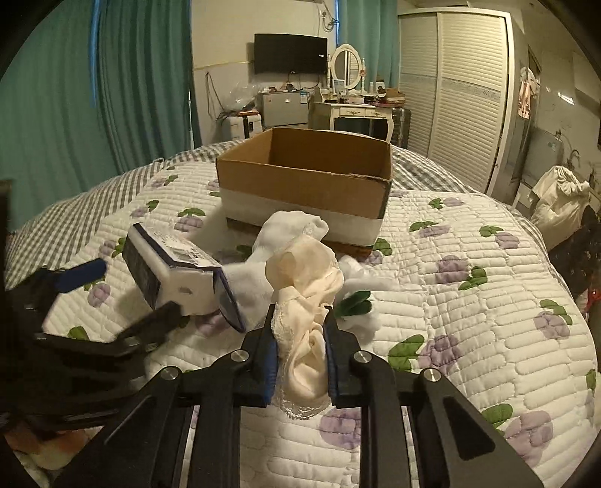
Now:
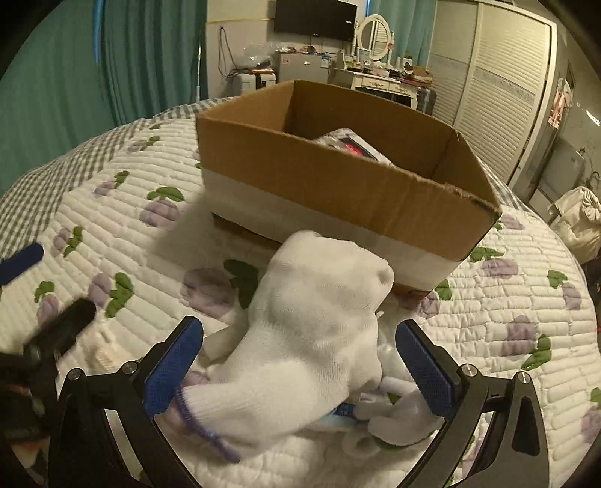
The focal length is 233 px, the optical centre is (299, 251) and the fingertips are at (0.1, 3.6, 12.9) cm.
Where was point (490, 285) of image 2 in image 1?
[423, 242]
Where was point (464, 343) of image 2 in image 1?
[401, 276]
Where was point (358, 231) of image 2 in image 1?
[311, 210]
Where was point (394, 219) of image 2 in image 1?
[328, 199]
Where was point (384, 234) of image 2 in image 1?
[324, 209]
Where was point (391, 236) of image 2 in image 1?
[328, 209]
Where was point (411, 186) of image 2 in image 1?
[330, 178]
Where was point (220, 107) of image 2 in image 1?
[230, 151]
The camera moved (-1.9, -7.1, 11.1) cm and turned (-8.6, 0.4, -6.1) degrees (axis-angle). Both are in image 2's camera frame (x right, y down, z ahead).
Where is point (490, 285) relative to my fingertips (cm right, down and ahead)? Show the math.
In image 1: (423, 242)
Lens distortion: too large to triangulate
Depth by eye ~ 17.2 cm
Right of the camera ~ 19.0 cm
Down from the camera ~ 3.3 cm
Offset = (right, down, depth) - fingertips = (19.0, 3.3, 17.2) - (0.1, 3.6, 12.9) = (18.9, -0.3, 4.3) cm
Would the fingertips close on that exact spot? no
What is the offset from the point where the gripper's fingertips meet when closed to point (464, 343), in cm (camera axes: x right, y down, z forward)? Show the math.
In image 1: (401, 276)
Lens distortion: too large to triangulate
Depth by eye ~ 14.4 cm
Right of the camera ~ 13.5 cm
Down from the camera ~ 7.5 cm
Offset = (right, down, depth) - fingertips = (13.5, 7.5, 14.4) - (0.1, 3.6, 12.9) = (13.4, 3.9, 1.5) cm
Would the fingertips close on that exact spot? no
